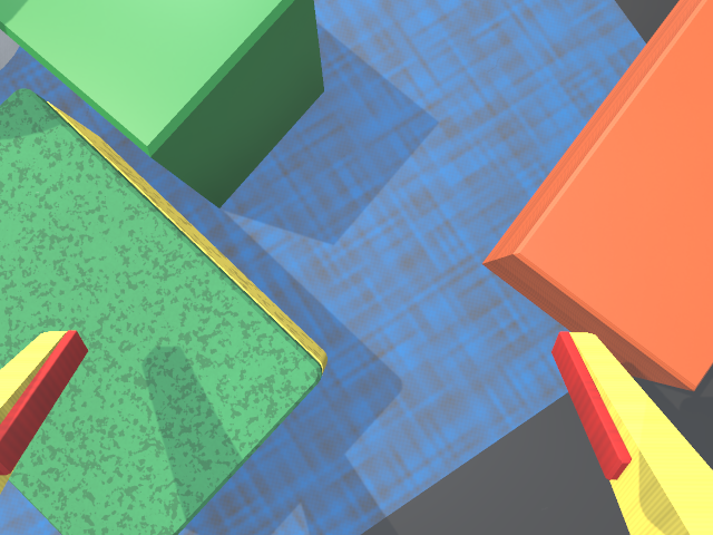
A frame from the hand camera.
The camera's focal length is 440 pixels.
**Question:** How far back from the lens is the block seen at (183, 75)? Round it. Use a full sentence.
**Answer:** The depth of the block seen at (183, 75) is 0.10 m.

**Question:** dist the spot at pixel (579, 259) to the spot at pixel (416, 449)? Round it. Use a full sentence.
**Answer:** From the spot at pixel (579, 259) to the spot at pixel (416, 449) it is 0.08 m.

**Question:** What's the distance to the sponge seen at (144, 330) from the camera position? Round it. Use a full sentence.
**Answer:** The camera sees the sponge seen at (144, 330) at a depth of 0.11 m.

**Question:** closer one? the spot at pixel (225, 39) / the spot at pixel (594, 32)
Use a full sentence.
**Answer:** Comparing the spot at pixel (225, 39) and the spot at pixel (594, 32), the smaller distance from the camera belongs to the spot at pixel (225, 39).

**Question:** distance camera the spot at pixel (579, 259)
Round it. Use a full sentence.
**Answer:** The spot at pixel (579, 259) appears at a camera distance of 0.12 m.

